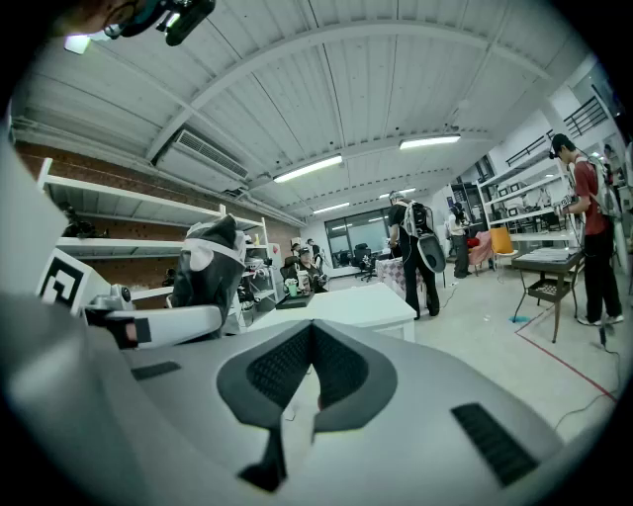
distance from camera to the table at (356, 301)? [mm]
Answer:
Along the camera's viewing axis, the table at (356, 301) is 842 millimetres out.
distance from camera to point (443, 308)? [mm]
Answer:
Along the camera's viewing axis, point (443, 308) is 1632 millimetres out.
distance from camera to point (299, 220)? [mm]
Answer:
Along the camera's viewing axis, point (299, 220) is 5071 millimetres out.
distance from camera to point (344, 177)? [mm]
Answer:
Along the camera's viewing axis, point (344, 177) is 3545 millimetres out.
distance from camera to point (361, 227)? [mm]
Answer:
Along the camera's viewing axis, point (361, 227) is 4985 millimetres out.
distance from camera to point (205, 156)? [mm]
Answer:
Along the camera's viewing axis, point (205, 156) is 1529 millimetres out.
